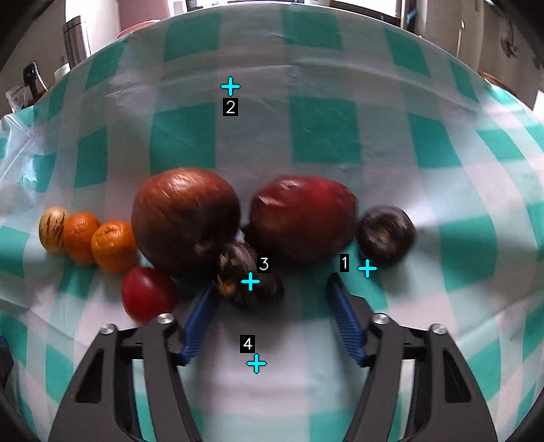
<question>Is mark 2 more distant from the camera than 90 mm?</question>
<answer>Yes.</answer>
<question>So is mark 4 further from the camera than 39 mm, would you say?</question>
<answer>Yes.</answer>
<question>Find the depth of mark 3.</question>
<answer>Mark 3 sits about 95 mm away.</answer>
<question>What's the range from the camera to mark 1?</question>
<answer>130 mm or so.</answer>
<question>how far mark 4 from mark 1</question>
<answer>Close to 92 mm.</answer>
